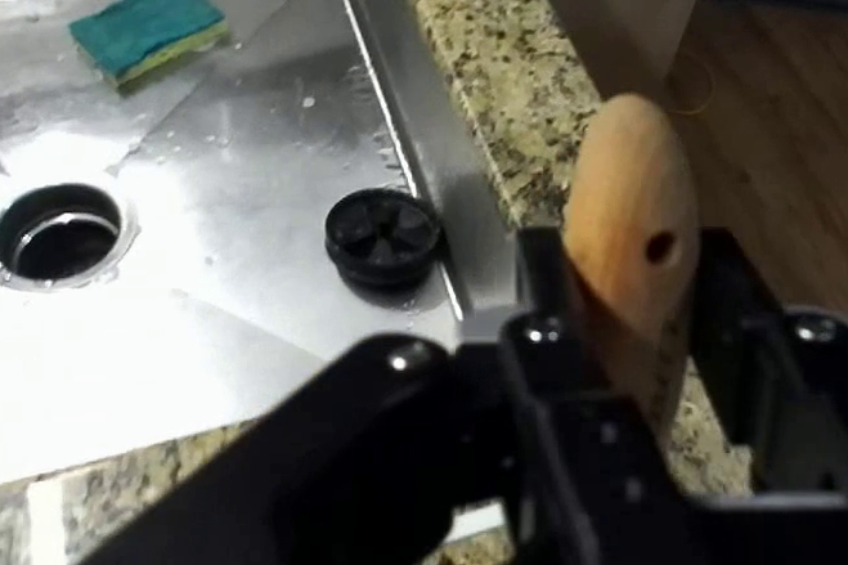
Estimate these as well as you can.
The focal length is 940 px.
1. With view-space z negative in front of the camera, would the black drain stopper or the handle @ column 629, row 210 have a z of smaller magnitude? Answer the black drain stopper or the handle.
the handle
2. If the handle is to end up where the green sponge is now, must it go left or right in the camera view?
left
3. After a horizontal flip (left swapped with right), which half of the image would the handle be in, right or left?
left
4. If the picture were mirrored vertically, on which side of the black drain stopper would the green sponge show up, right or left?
left
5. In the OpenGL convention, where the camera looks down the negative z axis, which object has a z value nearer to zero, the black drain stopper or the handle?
the handle
